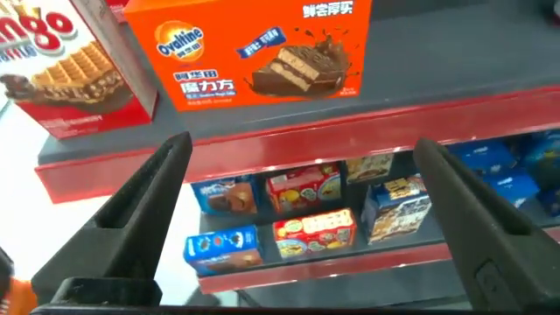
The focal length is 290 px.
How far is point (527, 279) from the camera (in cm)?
6.6
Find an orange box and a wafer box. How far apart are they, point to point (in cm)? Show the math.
Orange box: pixel (240, 52), depth ≈ 19.6 cm
Wafer box: pixel (74, 80), depth ≈ 20.2 cm
Difference across the image ≈ 11.9 cm
Depth difference = 20.2 − 19.6 = 0.6 cm
Straight-line distance = √(difference across the image² + depth difference²) = √(11.9² + 0.6²) = 11.9 cm
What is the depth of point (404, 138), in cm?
24.1
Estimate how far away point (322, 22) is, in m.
0.177
